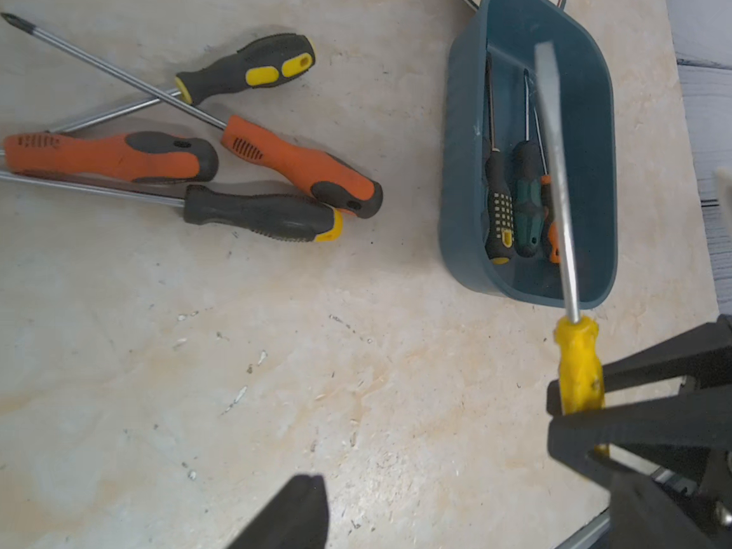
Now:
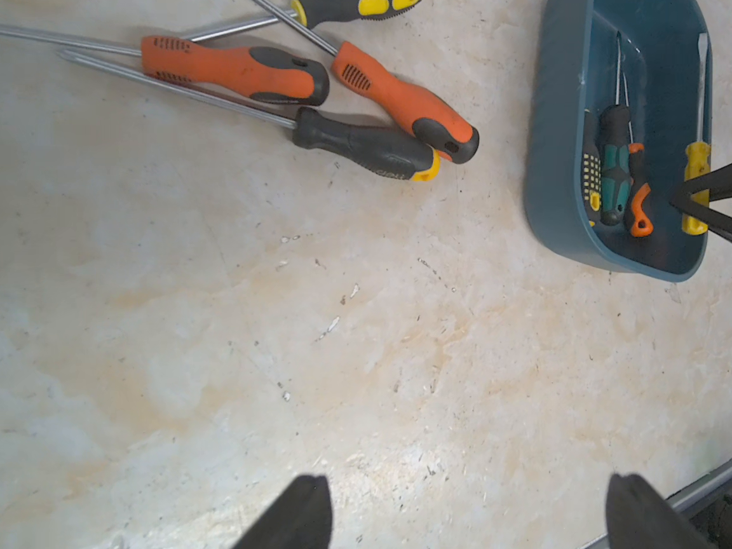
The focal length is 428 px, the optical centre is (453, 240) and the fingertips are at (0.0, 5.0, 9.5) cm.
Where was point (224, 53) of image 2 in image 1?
[98, 143]
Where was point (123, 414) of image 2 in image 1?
[7, 523]
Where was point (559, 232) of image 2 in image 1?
[473, 273]
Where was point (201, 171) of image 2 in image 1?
[84, 261]
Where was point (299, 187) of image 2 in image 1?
[194, 262]
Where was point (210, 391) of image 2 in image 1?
[105, 484]
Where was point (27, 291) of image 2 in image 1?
out of view
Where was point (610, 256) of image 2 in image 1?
[522, 295]
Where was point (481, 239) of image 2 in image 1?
[397, 286]
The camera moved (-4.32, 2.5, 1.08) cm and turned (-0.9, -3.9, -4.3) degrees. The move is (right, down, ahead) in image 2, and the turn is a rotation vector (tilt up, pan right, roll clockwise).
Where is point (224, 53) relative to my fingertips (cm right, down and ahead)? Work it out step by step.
Match in image 1: (98, 143)
Lens distortion: small
Without the rotation = (98, 143) rotated by (0.9, 3.9, 4.3) degrees = (151, 117)
Disparity in x = 151 - 224 = -73 px
Pixels from centre = 151 - 453 = -302 px
Depth = (focal length * move right - pixels from centre * move ahead) / disparity = (428 * (-4.32) - (-302) * 1.08) / (-73) = (-1848.96 - (-326.16)) / (-73) = -1522.8 / (-73) = 20.9 cm
Right of the camera ≈ -11.3 cm
Down from the camera ≈ -8.6 cm
From the fingertips = (right, down, depth) - fingertips = (-11.3, -8.6, 20.9) - (0.0, 5.0, 9.5) = (-11.3, -13.6, 11.4) cm
Would closing now pinch that exact spot? no
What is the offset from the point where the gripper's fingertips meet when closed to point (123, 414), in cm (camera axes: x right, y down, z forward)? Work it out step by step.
Match in image 1: (7, 523)
Lens distortion: small
Without the rotation = (7, 523) rotated by (0.9, 3.9, 4.3) degrees = (50, 465)
Disparity in x = 50 - 123 = -73 px
Pixels from centre = 50 - 453 = -403 px
Depth = (focal length * move right - pixels from centre * move ahead) / disparity = (428 * (-4.32) - (-403) * 1.08) / (-73) = (-1848.96 - (-435.24)) / (-73) = -1413.72 / (-73) = 19.4 cm
Right of the camera ≈ -15.0 cm
Down from the camera ≈ 7.4 cm
From the fingertips = (right, down, depth) - fingertips = (-15.0, 7.4, 19.4) - (0.0, 5.0, 9.5) = (-15.0, 2.4, 9.9) cm
Would closing now pinch that exact spot? no
